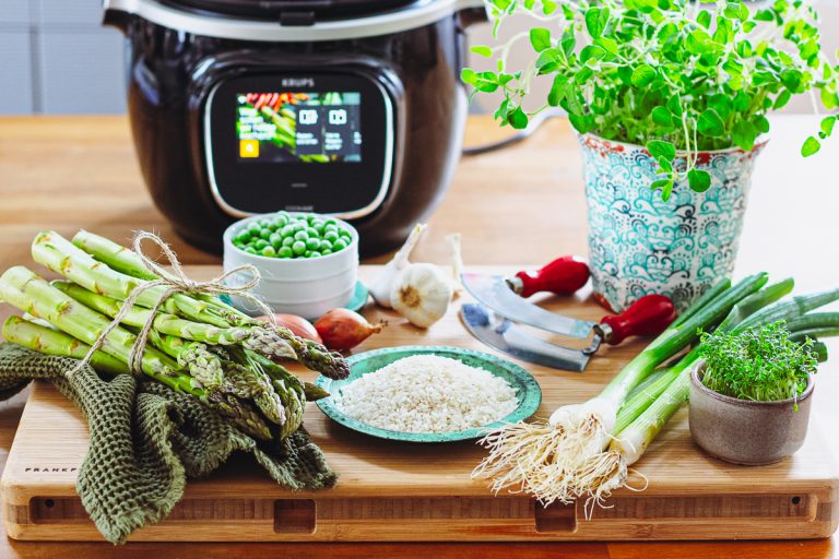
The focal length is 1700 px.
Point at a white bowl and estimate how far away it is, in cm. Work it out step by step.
Position in the image: (295, 275)
Endpoints: (224, 269), (356, 281)
Apparent size = sqrt((356 - 224)^2 + (281 - 269)^2) = 133 px
True size ≈ 9.4 cm
Distance = focal length * true size / apparent size = 1700 * 9.4 / 133 = 120.2 cm
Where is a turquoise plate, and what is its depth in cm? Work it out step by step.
Position in the image: (459, 354)
Endpoints: (317, 384), (540, 389)
Apparent size = sqrt((540 - 317)^2 + (389 - 384)^2) = 223 px
True size ≈ 14.8 cm
Distance = focal length * true size / apparent size = 1700 * 14.8 / 223 = 112.8 cm
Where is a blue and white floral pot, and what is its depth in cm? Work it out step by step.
Position in the image: (658, 224)
Endpoints: (590, 233), (745, 209)
Apparent size = sqrt((745 - 590)^2 + (233 - 209)^2) = 157 px
True size ≈ 11.2 cm
Distance = focal length * true size / apparent size = 1700 * 11.2 / 157 = 121.3 cm
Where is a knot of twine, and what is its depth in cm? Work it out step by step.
Position in the image: (172, 288)
Endpoints: (67, 373), (250, 264)
Apparent size = sqrt((250 - 67)^2 + (373 - 264)^2) = 213 px
True size ≈ 13.7 cm
Distance = focal length * true size / apparent size = 1700 * 13.7 / 213 = 109.3 cm
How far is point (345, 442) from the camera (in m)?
1.056
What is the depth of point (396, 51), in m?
1.282
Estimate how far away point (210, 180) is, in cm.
130.8
